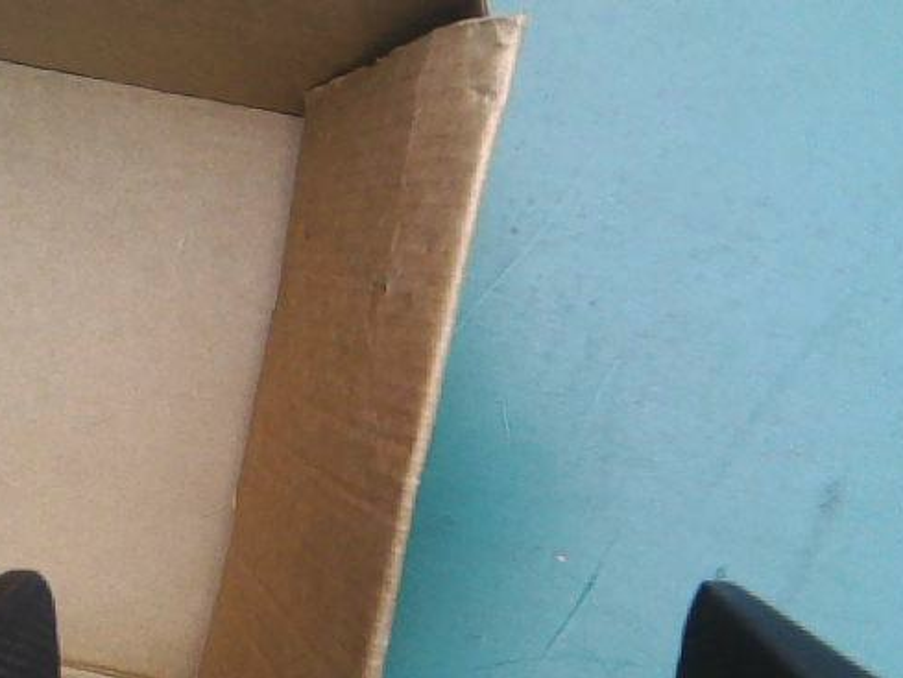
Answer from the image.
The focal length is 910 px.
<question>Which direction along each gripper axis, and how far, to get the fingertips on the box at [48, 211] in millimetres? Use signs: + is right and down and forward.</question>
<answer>-93, -30, 167</answer>
